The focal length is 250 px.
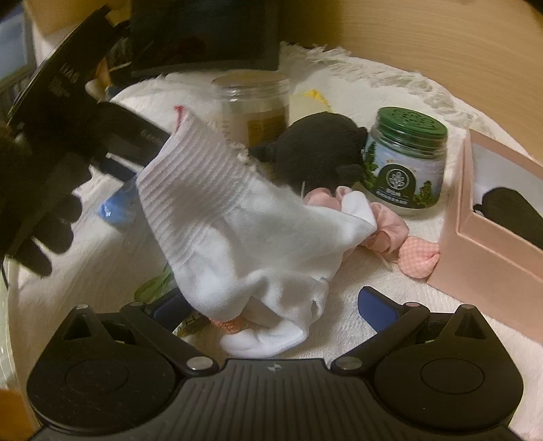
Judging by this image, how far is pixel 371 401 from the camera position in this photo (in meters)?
0.041

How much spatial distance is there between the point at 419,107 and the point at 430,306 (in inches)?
10.62

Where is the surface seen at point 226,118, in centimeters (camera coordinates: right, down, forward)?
(-4.9, -10.6, 23.0)

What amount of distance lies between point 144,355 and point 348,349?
0.131 m

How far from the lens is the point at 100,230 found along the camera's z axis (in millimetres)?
234

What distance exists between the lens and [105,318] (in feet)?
0.227

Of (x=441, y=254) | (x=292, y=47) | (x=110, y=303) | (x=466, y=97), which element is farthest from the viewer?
(x=292, y=47)

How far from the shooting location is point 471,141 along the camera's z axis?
23.0cm

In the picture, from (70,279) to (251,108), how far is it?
24.5 centimetres

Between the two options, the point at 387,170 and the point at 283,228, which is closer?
the point at 283,228

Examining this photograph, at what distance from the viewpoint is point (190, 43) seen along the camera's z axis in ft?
1.460

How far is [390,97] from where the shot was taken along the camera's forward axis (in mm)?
306

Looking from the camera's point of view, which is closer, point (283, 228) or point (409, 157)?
point (283, 228)

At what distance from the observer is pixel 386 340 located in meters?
0.065

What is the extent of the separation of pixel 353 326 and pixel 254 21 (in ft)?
1.472

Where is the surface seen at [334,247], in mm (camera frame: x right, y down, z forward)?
(28, 10, 122)

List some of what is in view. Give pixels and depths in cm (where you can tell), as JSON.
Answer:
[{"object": "motion-blurred jar", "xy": [253, 105], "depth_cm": 21.7}, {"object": "black plush", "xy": [319, 149], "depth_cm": 21.6}, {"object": "pink box", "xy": [482, 258], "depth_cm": 12.5}, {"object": "white sock", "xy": [238, 237]}, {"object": "blue packet", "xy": [114, 207]}]

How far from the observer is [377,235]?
0.186 metres
